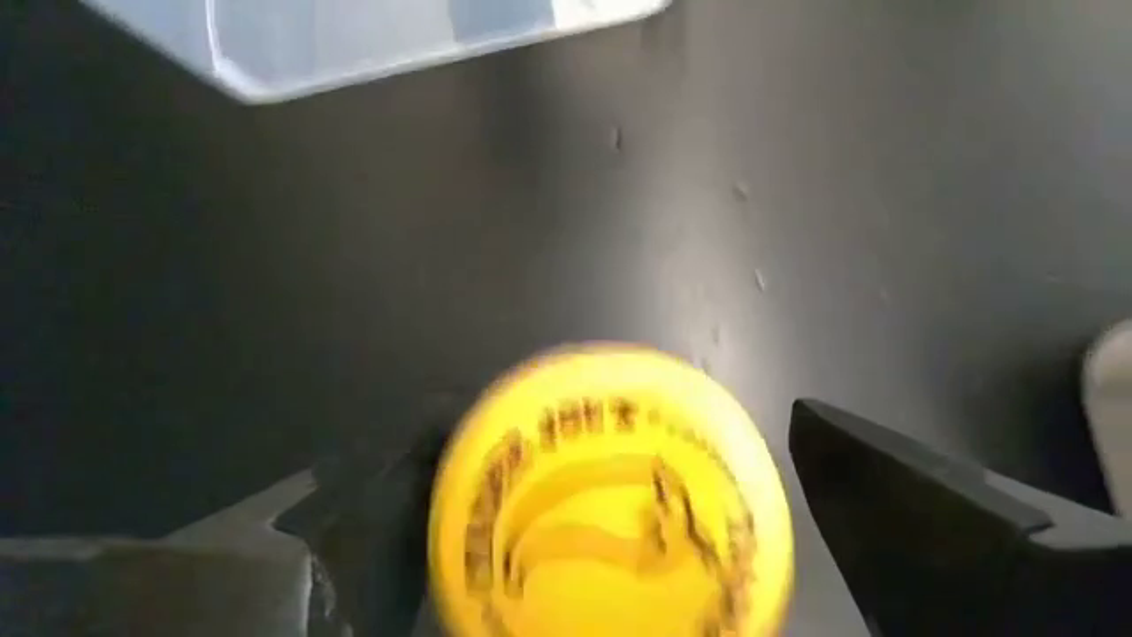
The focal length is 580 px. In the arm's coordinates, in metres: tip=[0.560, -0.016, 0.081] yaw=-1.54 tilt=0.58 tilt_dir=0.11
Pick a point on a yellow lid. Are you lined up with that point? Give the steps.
Yellow lid: pixel (609, 496)
Spot straight below the gripper: (630, 421)
Gap right in the image ≈ -0.004 m
Gap up in the image ≈ -0.012 m
Image right, in the arm's axes = (cos(yaw), sin(yaw)) = (cos(-1.54), sin(-1.54)) = (0.031, -1.000)
Image up, in the arm's axes = (-sin(yaw), cos(yaw)) = (1.000, 0.031)
Move = gap right × image right + gap up × image up = -0.004 × (0.031, -1.000) + (-0.012) × (1.000, 0.031) = (-0.012, 0.004) m
Goal = tip + move = (0.560, -0.016) + (-0.012, 0.004) = (0.548, -0.012) m
Distance to move = √((-0.012)² + 0.004²) = 0.013 m
Lined up (within 0.02 m)? 0.013 < 0.02, so yes
